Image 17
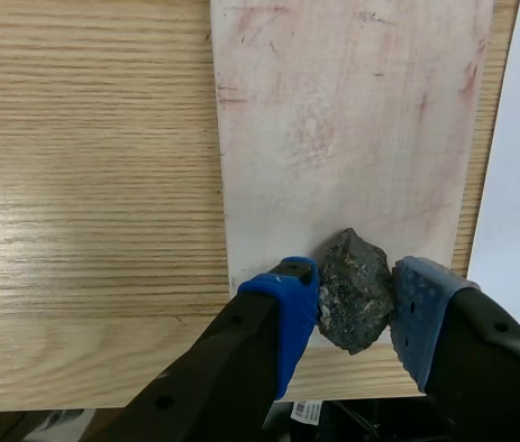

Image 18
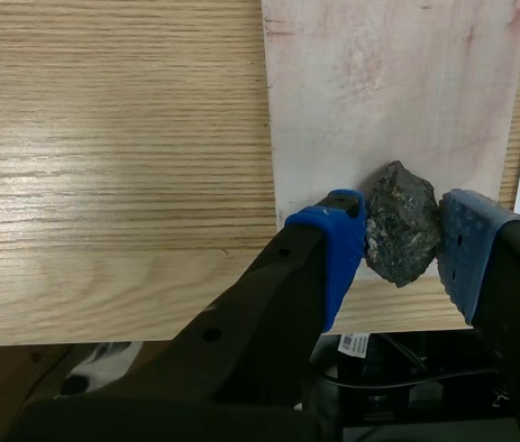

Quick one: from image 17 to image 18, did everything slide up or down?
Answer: Up.
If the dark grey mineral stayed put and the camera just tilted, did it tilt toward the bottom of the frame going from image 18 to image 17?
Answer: No.
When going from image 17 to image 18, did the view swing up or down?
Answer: Down.
